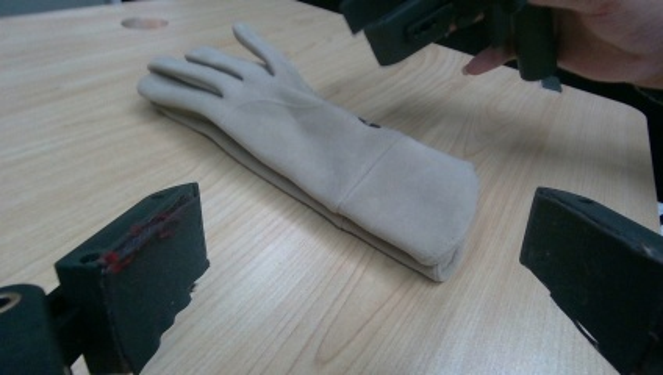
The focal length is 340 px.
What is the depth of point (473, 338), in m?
0.14
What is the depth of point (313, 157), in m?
0.20
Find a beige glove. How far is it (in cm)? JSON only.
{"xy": [393, 189], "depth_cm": 18.2}
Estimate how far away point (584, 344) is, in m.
0.15
